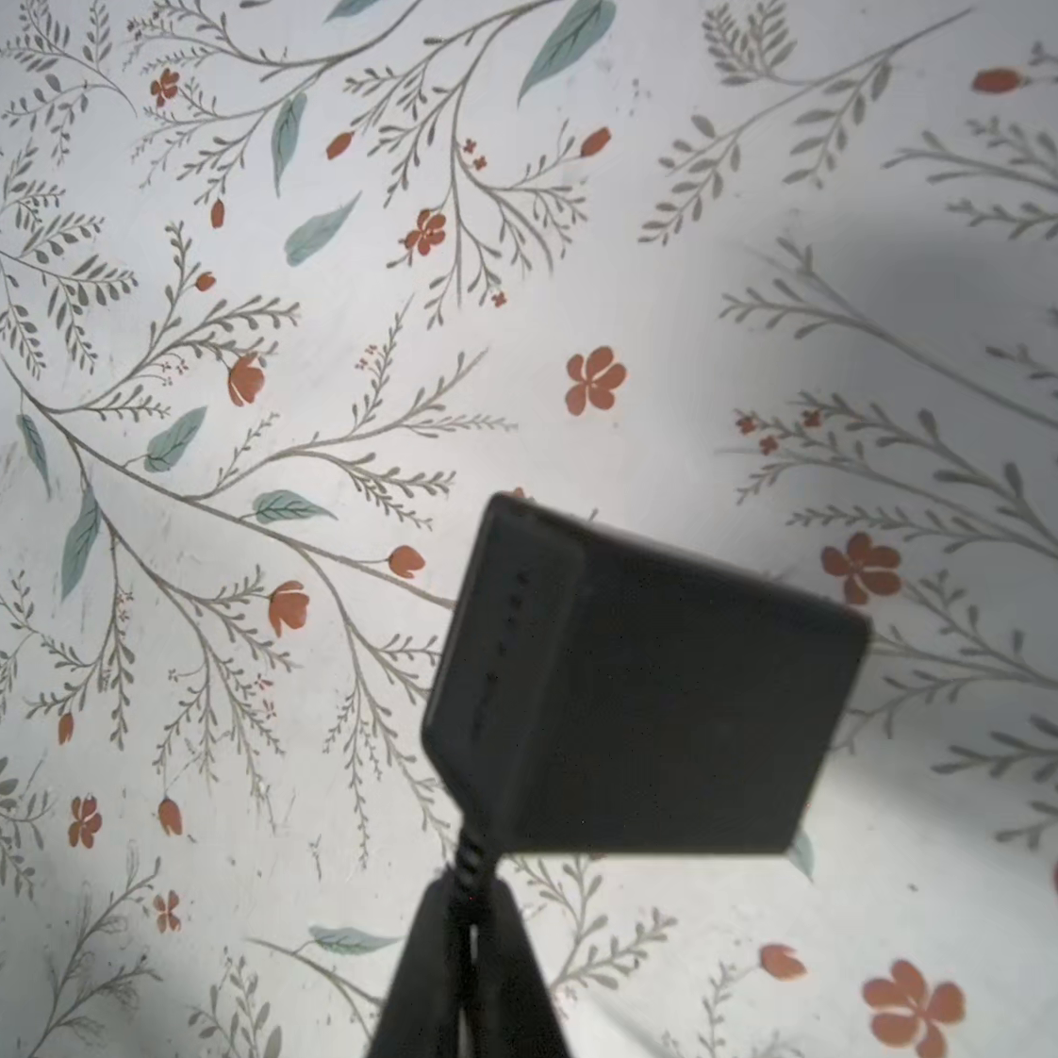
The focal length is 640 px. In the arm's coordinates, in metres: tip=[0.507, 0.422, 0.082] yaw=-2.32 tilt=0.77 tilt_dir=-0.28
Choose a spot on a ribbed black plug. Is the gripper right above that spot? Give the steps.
Ribbed black plug: at (471, 851)
Spot straight below the gripper: (570, 827)
Error right in the picture ≈ 0.008 m (as if seen from straight overhead; perspective puts the point's pixel left of the landing spot)
Error up in the picture ≈ 0.012 m (as if seen from straight overhead; perspective puts the point's pixel below the landing spot)
Picture right, in the arm's axes = (cos(yaw), sin(yaw)) = (cos(-2.32), sin(-2.32)) = (-0.681, -0.732)
Picture up, in the arm's axes = (-sin(yaw), cos(yaw)) = (0.732, -0.681)
Move = error right × picture right + error up × picture up = 0.008 × (-0.681, -0.732) + 0.012 × (0.732, -0.681) = (0.003, -0.014) m
Goal = tip + move = (0.507, 0.422) + (0.003, -0.014) = (0.510, 0.408) m
Length of the move = √(0.003² + (-0.014)²) = 0.014 m
Lined up (within 0.02 m)? 0.014 < 0.02, so yes
